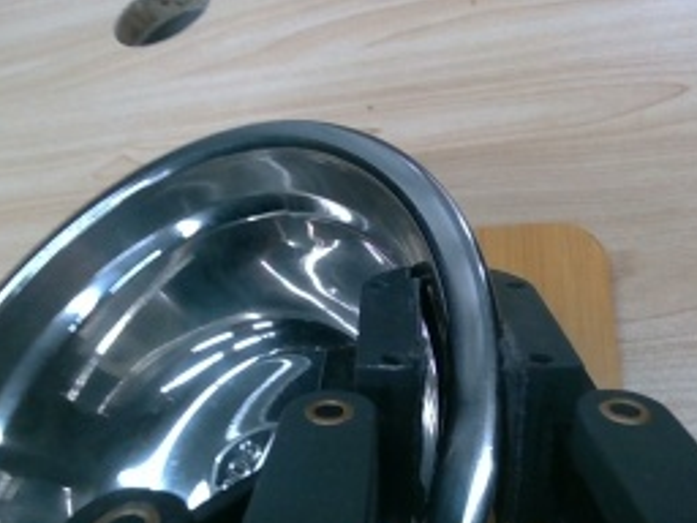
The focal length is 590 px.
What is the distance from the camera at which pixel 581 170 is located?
0.171 m

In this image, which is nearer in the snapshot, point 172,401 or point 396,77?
point 172,401

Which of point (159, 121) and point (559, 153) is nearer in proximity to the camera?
point (559, 153)

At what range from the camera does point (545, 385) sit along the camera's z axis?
7.4 centimetres

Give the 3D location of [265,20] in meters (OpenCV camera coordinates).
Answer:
(-0.035, -0.104, 0.261)

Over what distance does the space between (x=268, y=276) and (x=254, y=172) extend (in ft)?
0.094

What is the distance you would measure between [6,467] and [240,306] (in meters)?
0.070

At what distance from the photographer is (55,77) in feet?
0.930

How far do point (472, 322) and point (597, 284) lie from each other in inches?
3.11

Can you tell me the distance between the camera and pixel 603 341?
0.138 m

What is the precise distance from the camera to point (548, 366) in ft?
0.244

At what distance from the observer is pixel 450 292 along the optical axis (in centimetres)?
8.6

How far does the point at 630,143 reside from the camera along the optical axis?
171 millimetres

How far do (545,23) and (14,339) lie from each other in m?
0.198

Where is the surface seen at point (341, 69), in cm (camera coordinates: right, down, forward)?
(-0.2, -7.3, 22.7)

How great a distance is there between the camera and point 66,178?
0.787 feet

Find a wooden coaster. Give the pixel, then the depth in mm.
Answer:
(559,273), 151 mm
